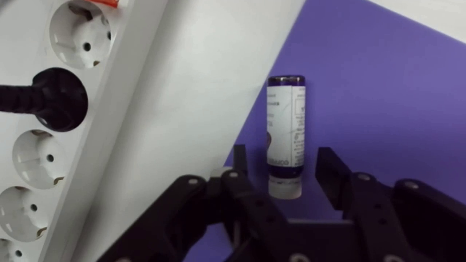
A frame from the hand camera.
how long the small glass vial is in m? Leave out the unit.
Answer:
0.080
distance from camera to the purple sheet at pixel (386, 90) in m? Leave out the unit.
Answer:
0.174
